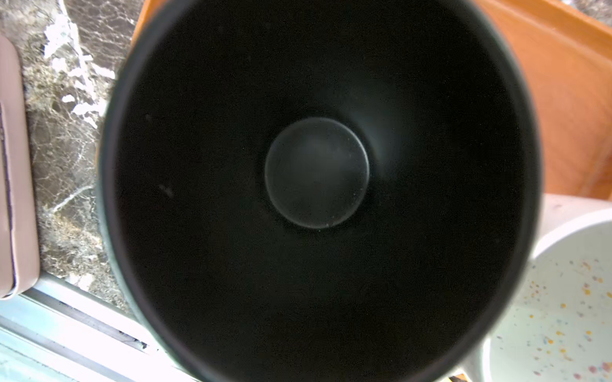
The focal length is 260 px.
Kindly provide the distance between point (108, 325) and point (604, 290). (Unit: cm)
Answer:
Approximately 30.6 cm
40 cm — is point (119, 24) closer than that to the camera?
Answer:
Yes
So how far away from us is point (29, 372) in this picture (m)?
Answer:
Approximately 0.208 m
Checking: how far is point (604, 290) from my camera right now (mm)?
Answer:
Approximately 114 mm
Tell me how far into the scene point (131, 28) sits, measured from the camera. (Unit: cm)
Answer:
Approximately 18.3 cm
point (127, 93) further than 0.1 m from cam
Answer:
No
